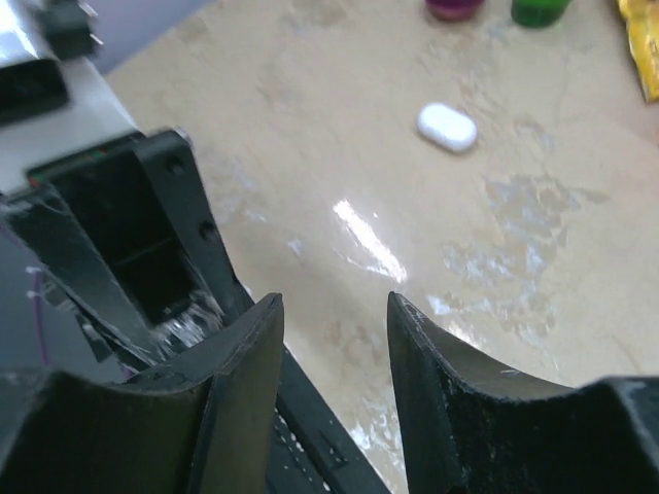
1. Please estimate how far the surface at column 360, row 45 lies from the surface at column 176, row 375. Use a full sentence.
Going straight from the surface at column 360, row 45 to the surface at column 176, row 375 covers 0.524 m.
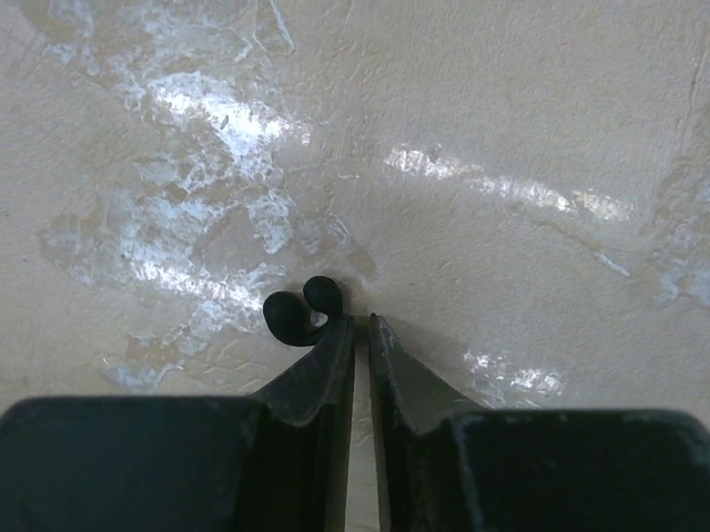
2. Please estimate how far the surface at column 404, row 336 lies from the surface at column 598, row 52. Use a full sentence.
Going straight from the surface at column 404, row 336 to the surface at column 598, row 52 covers 0.109 m.
